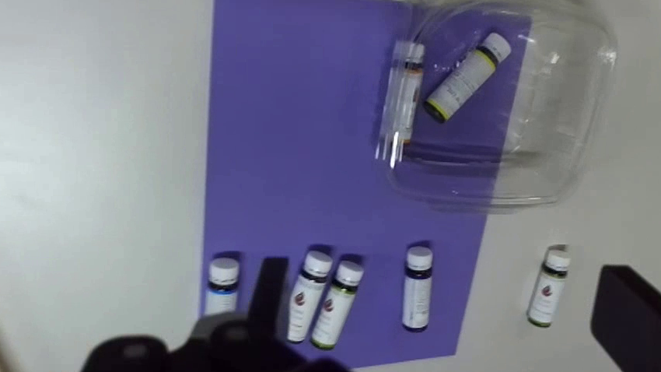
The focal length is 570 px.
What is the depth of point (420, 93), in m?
0.466
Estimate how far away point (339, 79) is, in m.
0.439
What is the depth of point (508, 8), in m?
0.465
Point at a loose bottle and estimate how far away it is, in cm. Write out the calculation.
Location: (547, 293)
Edges: (536, 326), (562, 244)
Size in the image = sqrt((562 - 536)^2 + (326 - 244)^2) = 86 px
Actual size ≈ 9.0 cm
Distance = focal length * actual size / size in the image = 570 * 9.0 / 86 = 59.7 cm
